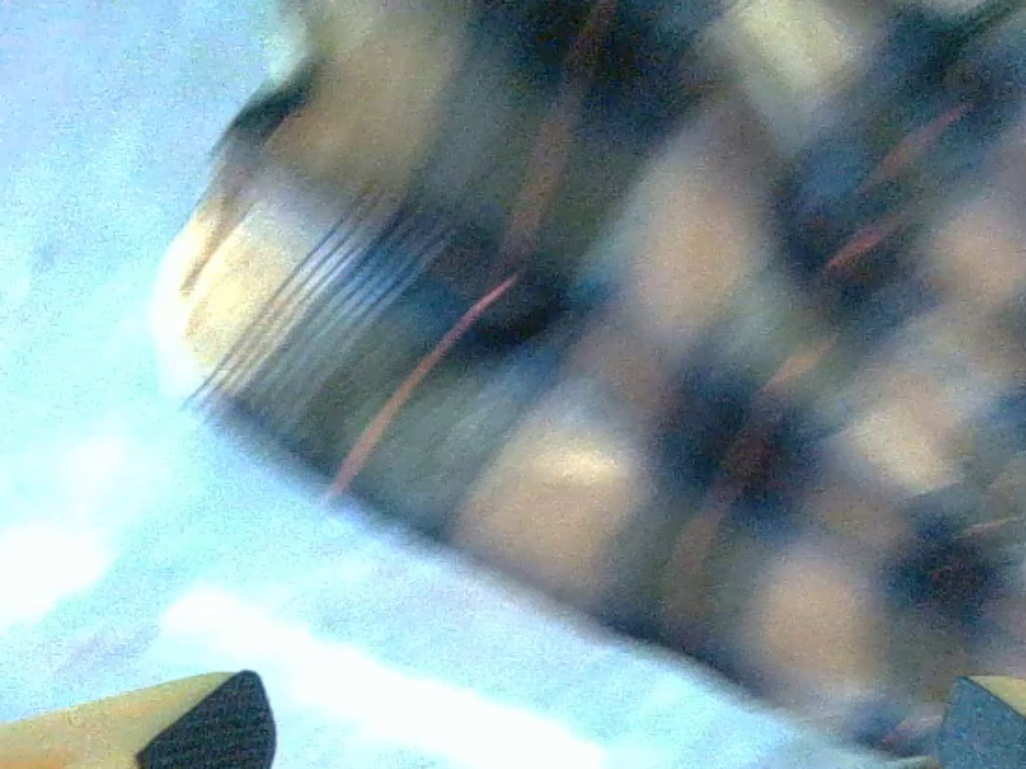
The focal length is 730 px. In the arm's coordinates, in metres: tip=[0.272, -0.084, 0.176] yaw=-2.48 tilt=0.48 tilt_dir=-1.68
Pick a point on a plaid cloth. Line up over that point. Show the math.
Plaid cloth: at (755, 317)
Going straight down, the gripper lands at: (440, 447)
Error right in the image ≈ 0.121 m
Error up in the image ≈ 0.044 m
Image right, in the arm's axes = (cos(yaw), sin(yaw)) = (cos(-2.48), sin(-2.48)) = (-0.789, -0.614)
Image up, in the arm's axes = (-sin(yaw), cos(yaw)) = (0.614, -0.789)
Move = error right × image right + error up × image up = 0.121 × (-0.789, -0.614) + 0.044 × (0.614, -0.789) = (-0.068, -0.109) m
New position = tip + move = (0.272, -0.084) + (-0.068, -0.109) = (0.204, -0.193) m
Length of the move = √((-0.068)² + (-0.109)²) = 0.128 m
Lined up before the move (within 0.02 m)? 0.128 ≥ 0.02, so no
